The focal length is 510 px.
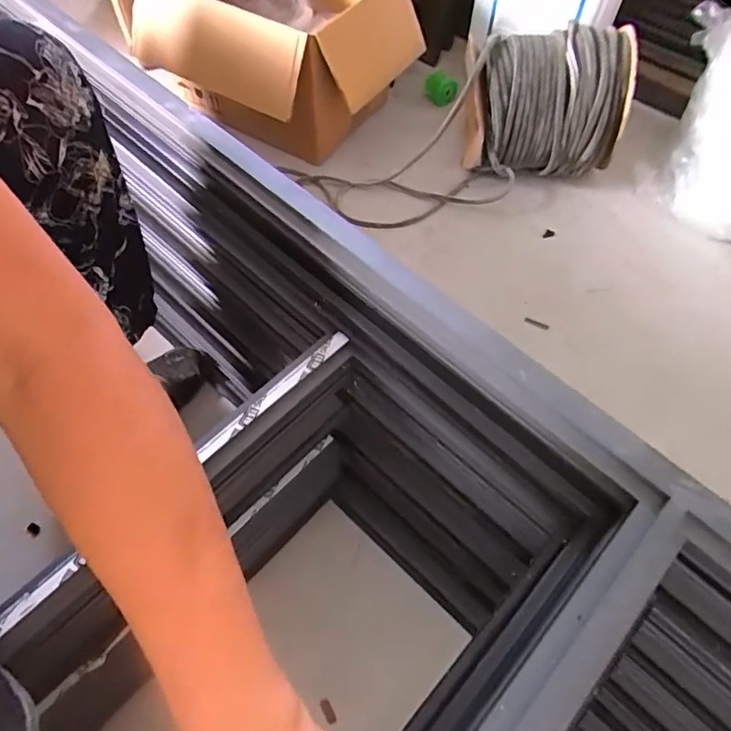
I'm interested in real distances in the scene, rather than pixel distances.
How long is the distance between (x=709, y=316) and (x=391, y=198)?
642 millimetres

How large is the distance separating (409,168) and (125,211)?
0.655 m

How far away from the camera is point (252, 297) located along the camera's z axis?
0.610m

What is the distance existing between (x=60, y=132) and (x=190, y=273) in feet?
0.932

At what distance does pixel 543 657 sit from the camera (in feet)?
1.030

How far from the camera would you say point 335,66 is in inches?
45.74

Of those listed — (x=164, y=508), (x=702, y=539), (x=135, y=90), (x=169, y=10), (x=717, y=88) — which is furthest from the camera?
(x=169, y=10)

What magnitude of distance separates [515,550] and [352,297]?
0.285 metres

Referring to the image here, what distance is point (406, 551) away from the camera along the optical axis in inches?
26.13

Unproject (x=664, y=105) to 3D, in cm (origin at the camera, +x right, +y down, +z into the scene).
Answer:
(70.1, -61.1, 119.3)

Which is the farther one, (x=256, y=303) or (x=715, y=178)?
(x=715, y=178)

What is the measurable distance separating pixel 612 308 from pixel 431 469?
1.910ft

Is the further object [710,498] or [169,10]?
[169,10]

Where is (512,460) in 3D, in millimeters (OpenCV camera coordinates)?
(126, 82, 439)

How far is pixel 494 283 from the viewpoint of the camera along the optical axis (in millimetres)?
919

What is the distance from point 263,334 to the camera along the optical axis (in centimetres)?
63.8

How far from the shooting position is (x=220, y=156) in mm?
530

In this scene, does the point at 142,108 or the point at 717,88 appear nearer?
the point at 142,108

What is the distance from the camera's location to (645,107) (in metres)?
1.207

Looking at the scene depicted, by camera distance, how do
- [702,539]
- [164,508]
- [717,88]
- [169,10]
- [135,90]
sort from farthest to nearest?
[169,10] > [717,88] > [135,90] > [702,539] > [164,508]

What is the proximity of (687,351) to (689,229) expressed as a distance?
0.262m

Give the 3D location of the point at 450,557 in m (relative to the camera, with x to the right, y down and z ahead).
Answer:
(0.099, 0.224, 0.591)

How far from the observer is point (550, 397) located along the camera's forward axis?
0.387m
